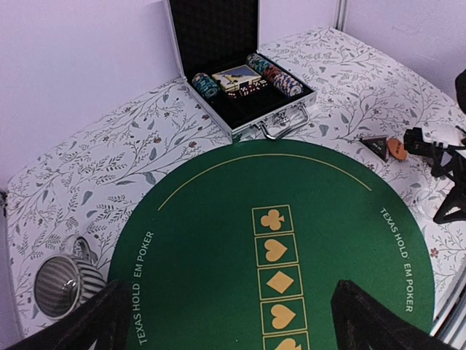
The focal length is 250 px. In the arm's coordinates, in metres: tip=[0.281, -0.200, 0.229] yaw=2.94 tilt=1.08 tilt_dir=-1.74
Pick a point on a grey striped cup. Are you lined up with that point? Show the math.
Grey striped cup: pixel (68, 280)
Going straight down, the gripper lands at: (243, 318)
Gap right in the picture ~ -0.240 m
Gap up in the picture ~ 0.026 m
Picture right, in the arm's axes = (cos(yaw), sin(yaw)) = (cos(2.94), sin(2.94)) = (-0.980, 0.200)
Picture up, in the arm's axes = (-sin(yaw), cos(yaw)) = (-0.200, -0.980)
Move = gap right * picture right + gap up * picture up = -0.240 * (-0.980, 0.200) + 0.026 * (-0.200, -0.980) = (0.230, -0.073) m
Goal = tip + move = (0.281, -0.200) + (0.230, -0.073) = (0.511, -0.273) m
Length of the move = sqrt(0.230**2 + (-0.073)**2) = 0.241 m
Lined up (within 0.02 m)? 0.241 >= 0.02, so no
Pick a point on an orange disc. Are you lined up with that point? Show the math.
Orange disc: pixel (397, 149)
Going straight down, the gripper lands at: (243, 318)
Gap right in the picture ~ 0.293 m
Gap up in the picture ~ 0.245 m
Picture right, in the arm's axes = (cos(yaw), sin(yaw)) = (cos(2.94), sin(2.94)) = (-0.980, 0.200)
Picture up, in the arm's axes = (-sin(yaw), cos(yaw)) = (-0.200, -0.980)
Move = gap right * picture right + gap up * picture up = 0.293 * (-0.980, 0.200) + 0.245 * (-0.200, -0.980) = (-0.336, -0.181) m
Goal = tip + move = (0.281, -0.200) + (-0.336, -0.181) = (-0.055, -0.381) m
Length of the move = sqrt((-0.336)**2 + (-0.181)**2) = 0.382 m
Lined up (within 0.02 m)? 0.382 >= 0.02, so no
